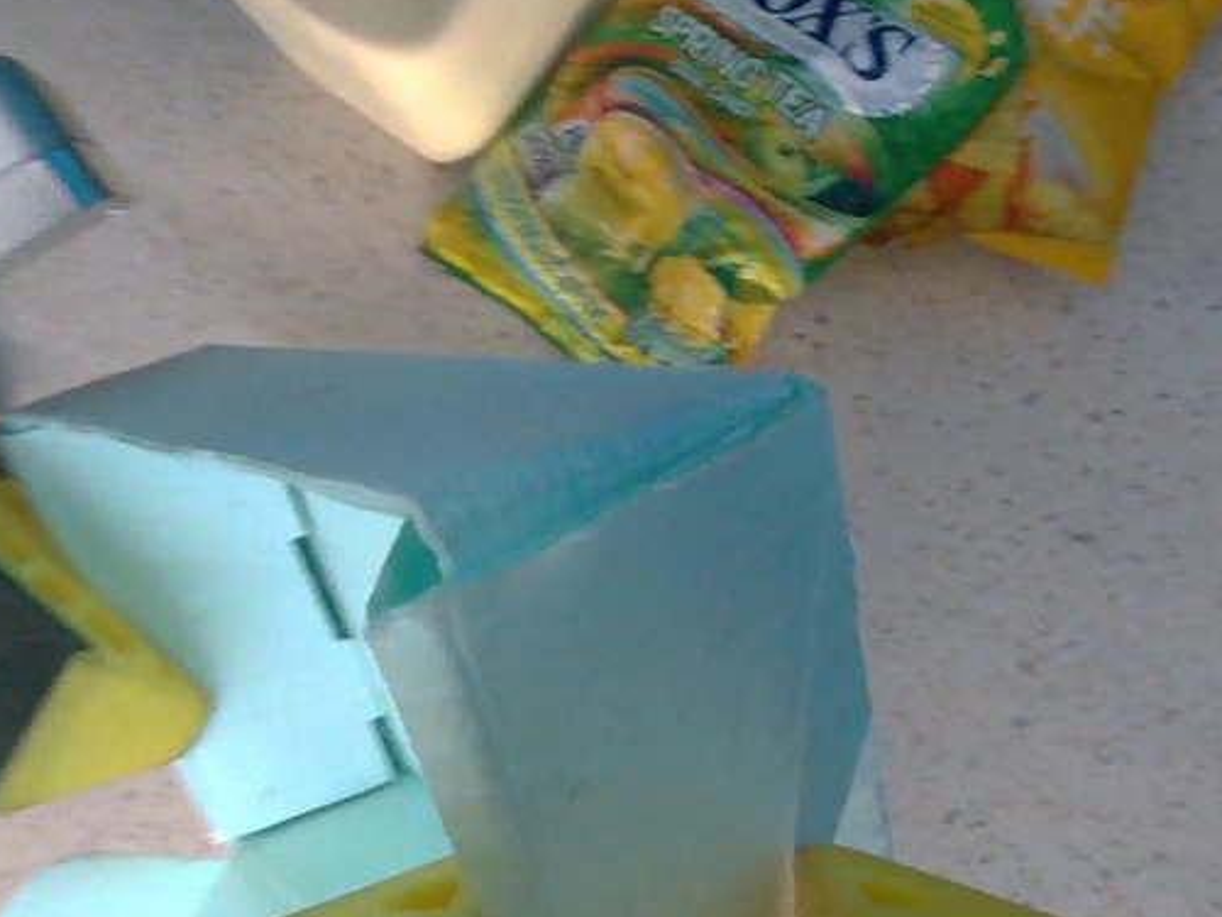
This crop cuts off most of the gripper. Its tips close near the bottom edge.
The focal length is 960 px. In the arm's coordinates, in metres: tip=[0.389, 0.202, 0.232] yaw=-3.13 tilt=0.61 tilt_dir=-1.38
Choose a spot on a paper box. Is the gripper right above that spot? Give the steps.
Paper box: at (587, 678)
Where the gripper would land: (655, 896)
Offset right in the picture ≈ -0.001 m
Offset up in the picture ≈ 0.021 m
Picture right, in the arm's axes = (cos(yaw), sin(yaw)) = (cos(-3.13), sin(-3.13)) = (-1.000, -0.012)
Picture up, in the arm's axes = (-sin(yaw), cos(yaw)) = (0.012, -1.000)
Move = offset right · picture right + offset up · picture up = -0.001 · (-1.000, -0.012) + 0.021 · (0.012, -1.000) = (0.001, -0.021) m
Target = tip + move = (0.389, 0.202) + (0.001, -0.021) = (0.390, 0.181) m
Length of the move = √(0.001² + (-0.021)²) = 0.021 m
Lined up (within 0.02 m)? 0.021 ≥ 0.02, so no
